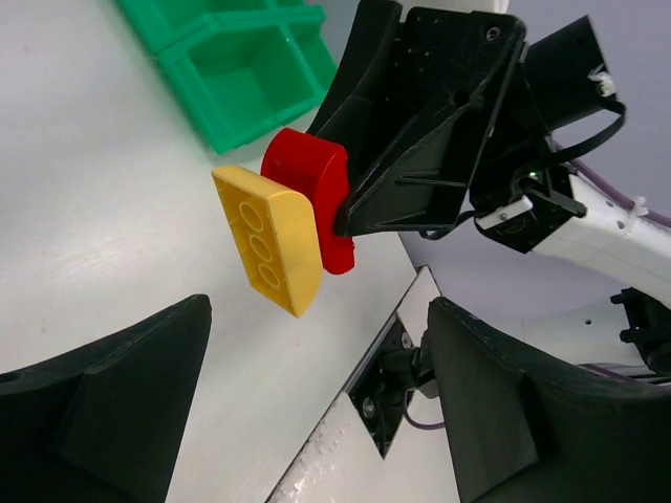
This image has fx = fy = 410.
Question: What's the camera's distance to the yellow lego near (x=265, y=239)? A rough figure will do.
Answer: 149 mm

Question: The red lego near (x=310, y=191) — depth? A rough figure will do.
Answer: 150 mm

Question: Let me know the depth of point (x=206, y=123). A rough figure will do.
Answer: 449 mm

Question: Please identify which of point (x=514, y=228) and point (x=187, y=262) is nearest the camera.
Answer: point (x=514, y=228)

Question: Given 500 mm, is point (x=368, y=123) nearer the camera than that? (yes/no)
Answer: yes

